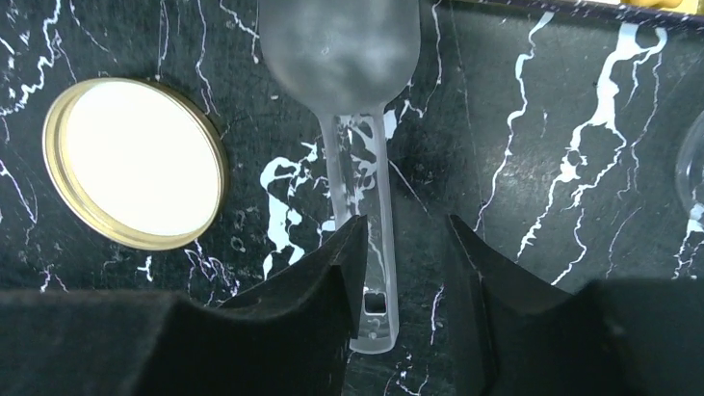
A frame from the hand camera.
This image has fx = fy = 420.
The forward offset of the gold-lined tin at [123, 234] from the gripper's fingertips along the tool axis is 1.2 inches.
For alignment with the translucent plastic scoop at [338, 11], the direction of travel is left.
In this image, the gold-lined tin at [123, 234] sits on the gripper's left.
